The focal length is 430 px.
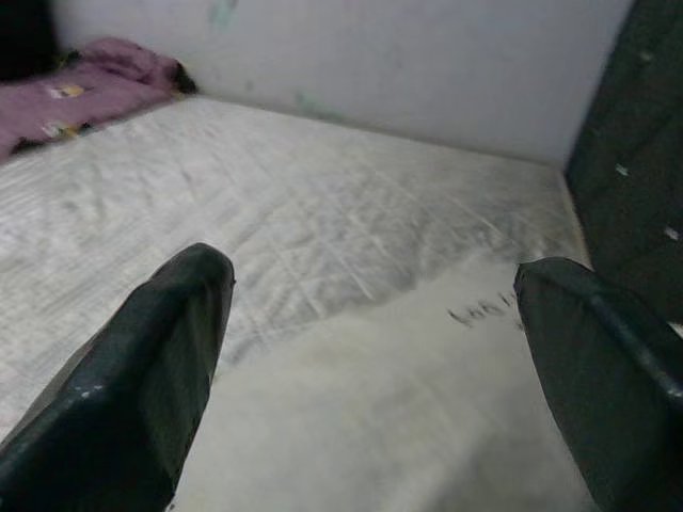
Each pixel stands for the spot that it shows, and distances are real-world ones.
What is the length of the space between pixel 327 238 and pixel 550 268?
2.454 feet

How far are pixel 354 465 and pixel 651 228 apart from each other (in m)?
0.595

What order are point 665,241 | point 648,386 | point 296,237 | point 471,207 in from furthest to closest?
point 471,207
point 296,237
point 665,241
point 648,386

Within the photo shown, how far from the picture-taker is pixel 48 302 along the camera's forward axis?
63.3 cm

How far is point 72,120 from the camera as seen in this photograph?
3.828 ft

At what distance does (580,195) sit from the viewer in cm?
100.8

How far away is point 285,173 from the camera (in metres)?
1.057

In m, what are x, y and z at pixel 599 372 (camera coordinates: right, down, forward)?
(0.042, 0.020, 0.071)

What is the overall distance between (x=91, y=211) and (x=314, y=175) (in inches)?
19.09

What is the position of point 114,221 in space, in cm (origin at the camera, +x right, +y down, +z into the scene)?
(-42.9, -5.7, 82.2)

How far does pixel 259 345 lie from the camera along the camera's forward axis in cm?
60.1

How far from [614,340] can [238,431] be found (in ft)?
1.052

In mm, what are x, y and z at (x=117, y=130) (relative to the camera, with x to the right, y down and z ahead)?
(-618, -334, 1199)

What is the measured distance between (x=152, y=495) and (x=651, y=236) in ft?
2.477

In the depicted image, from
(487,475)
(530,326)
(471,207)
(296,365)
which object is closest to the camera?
(530,326)

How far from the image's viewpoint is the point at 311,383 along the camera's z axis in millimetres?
370

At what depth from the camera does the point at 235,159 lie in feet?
3.599

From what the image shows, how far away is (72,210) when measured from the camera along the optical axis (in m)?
0.844

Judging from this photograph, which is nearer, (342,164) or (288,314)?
(288,314)

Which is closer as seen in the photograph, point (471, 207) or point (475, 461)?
point (475, 461)

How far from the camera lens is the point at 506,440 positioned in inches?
13.18

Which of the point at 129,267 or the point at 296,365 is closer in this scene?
the point at 296,365

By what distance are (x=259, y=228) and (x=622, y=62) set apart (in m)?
0.862
